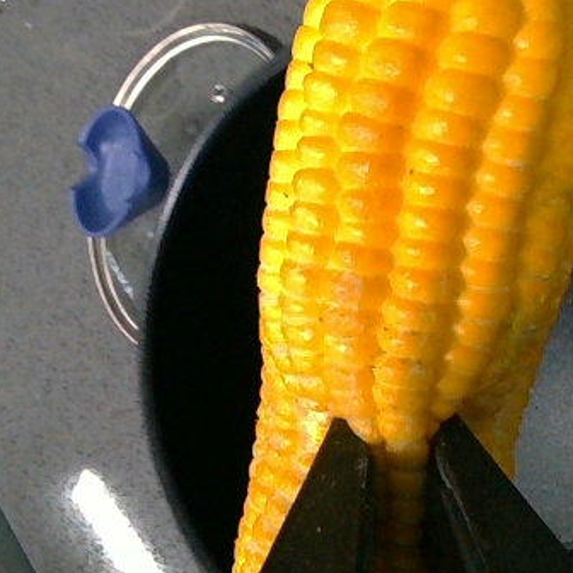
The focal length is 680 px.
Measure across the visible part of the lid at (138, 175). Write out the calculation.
Real size ≈ 15.6 cm
Opposite edges: (93, 271), (211, 23)
Apparent size = √((211 − 93)² + (271 − 23)²) = 275 px
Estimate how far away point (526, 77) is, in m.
0.09
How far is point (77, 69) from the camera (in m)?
0.45
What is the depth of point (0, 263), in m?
0.50
